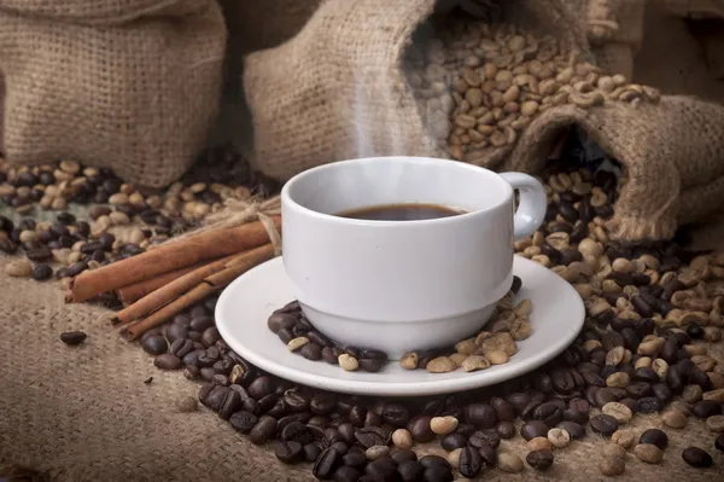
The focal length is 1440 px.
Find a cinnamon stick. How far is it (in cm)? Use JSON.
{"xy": [169, 260], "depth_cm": 62.3}
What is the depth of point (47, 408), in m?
0.52
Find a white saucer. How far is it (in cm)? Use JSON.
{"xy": [390, 379], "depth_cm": 50.9}
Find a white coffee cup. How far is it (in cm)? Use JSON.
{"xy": [404, 255], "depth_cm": 50.9}
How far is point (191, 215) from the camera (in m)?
0.72
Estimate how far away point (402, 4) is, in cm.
67.5
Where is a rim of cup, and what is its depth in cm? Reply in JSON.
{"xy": [396, 158], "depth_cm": 57.6}
